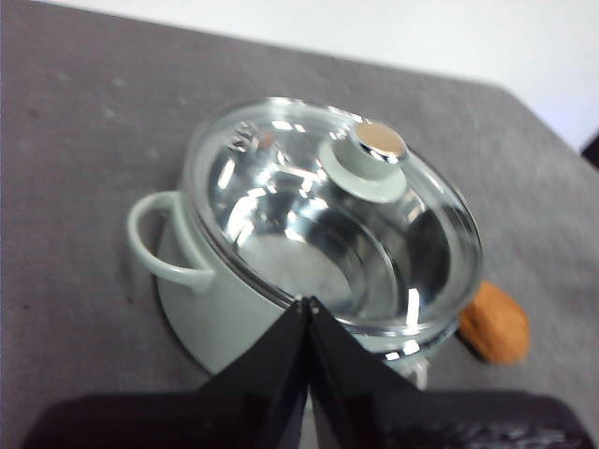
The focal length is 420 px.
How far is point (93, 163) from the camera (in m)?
0.442
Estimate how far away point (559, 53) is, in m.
1.057
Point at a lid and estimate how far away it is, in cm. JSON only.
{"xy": [284, 210], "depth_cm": 43.7}
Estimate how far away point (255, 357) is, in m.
0.092
